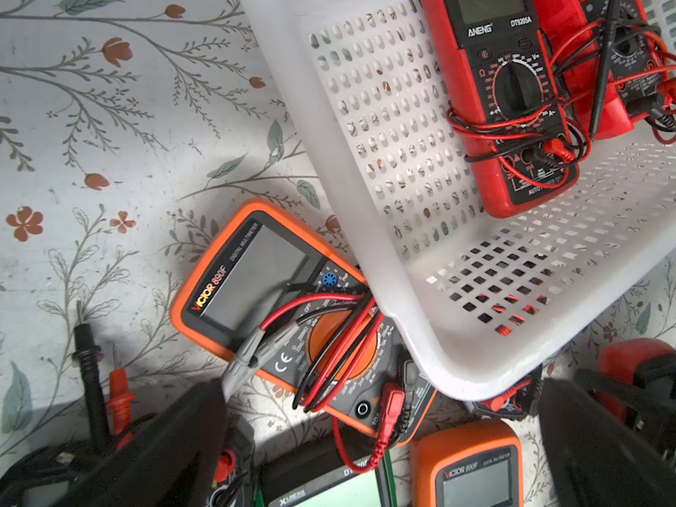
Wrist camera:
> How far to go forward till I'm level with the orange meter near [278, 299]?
~87 mm
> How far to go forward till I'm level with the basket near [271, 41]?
~84 mm
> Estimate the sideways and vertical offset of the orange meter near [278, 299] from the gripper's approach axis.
left 56 mm, then down 42 mm
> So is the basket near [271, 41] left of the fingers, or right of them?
left
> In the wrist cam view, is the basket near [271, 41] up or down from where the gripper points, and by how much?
up 82 mm
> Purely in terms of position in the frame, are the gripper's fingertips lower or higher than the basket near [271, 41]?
lower
